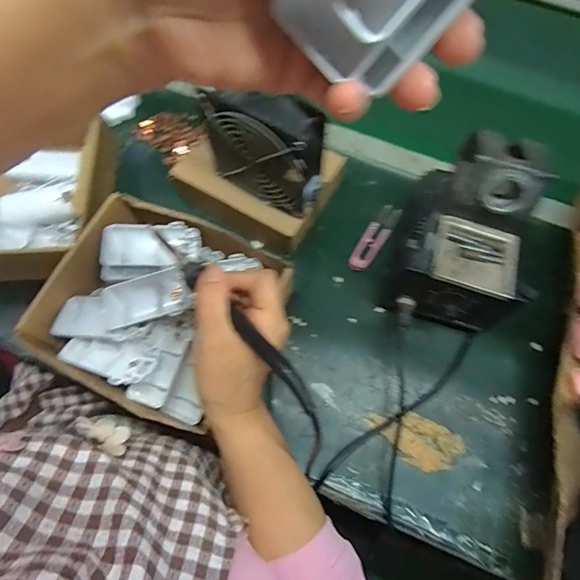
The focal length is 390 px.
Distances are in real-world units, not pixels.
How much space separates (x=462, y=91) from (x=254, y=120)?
0.373m

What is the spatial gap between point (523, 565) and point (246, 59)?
18.61 inches

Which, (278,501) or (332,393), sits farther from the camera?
(332,393)

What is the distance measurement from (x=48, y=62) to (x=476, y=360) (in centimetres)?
44.6

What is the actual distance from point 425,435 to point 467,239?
0.203 meters

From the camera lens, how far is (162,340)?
0.394 m

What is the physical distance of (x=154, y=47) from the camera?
14.7cm

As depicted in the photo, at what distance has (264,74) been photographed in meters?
0.167

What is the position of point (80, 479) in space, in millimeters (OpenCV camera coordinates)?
(-135, 123, 252)

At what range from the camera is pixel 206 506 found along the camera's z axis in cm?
27.6

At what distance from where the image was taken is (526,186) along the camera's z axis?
33.2 cm

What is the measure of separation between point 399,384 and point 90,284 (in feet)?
1.139

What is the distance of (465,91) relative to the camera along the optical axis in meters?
0.550

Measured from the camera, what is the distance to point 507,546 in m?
0.370

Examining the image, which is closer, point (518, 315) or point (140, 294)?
point (140, 294)

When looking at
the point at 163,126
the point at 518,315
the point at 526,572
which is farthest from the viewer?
the point at 163,126

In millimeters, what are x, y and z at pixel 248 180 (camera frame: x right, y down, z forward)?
(-44, -117, 418)

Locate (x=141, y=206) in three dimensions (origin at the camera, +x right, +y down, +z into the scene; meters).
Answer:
(-0.161, -0.091, 0.423)

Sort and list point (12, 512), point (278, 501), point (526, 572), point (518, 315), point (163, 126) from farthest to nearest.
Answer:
1. point (163, 126)
2. point (518, 315)
3. point (526, 572)
4. point (278, 501)
5. point (12, 512)

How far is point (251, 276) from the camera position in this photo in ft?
0.950

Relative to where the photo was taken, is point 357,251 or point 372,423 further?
point 357,251

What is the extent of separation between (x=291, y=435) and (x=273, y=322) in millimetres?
167

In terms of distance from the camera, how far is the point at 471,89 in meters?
0.551
